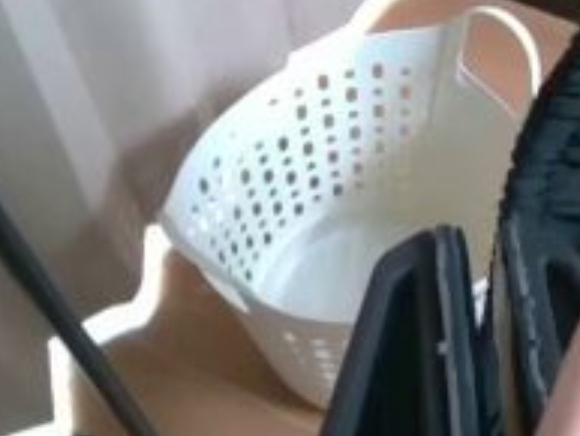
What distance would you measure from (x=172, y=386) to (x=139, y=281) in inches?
5.98

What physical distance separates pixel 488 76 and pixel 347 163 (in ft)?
0.826

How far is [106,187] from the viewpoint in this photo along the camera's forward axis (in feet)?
4.004

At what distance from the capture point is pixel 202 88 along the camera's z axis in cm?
131.1

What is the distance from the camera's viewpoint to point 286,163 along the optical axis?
1300 millimetres

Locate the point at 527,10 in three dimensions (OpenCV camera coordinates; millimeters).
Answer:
(394, -342, 1638)

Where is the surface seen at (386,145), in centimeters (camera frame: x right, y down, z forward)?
(12.8, -9.4, 131.1)

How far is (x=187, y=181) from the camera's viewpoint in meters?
1.133

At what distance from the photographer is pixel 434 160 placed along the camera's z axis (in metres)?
1.284

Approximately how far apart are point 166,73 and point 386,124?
28.1 cm

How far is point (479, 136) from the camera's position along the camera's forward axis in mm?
1200

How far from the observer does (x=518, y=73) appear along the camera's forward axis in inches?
44.26

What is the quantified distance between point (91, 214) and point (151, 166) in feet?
0.349

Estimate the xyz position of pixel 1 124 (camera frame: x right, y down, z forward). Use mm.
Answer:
(-283, -90, 1032)

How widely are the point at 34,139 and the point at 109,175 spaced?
5.88 inches

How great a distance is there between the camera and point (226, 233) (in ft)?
4.092

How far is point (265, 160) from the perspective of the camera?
1.277m
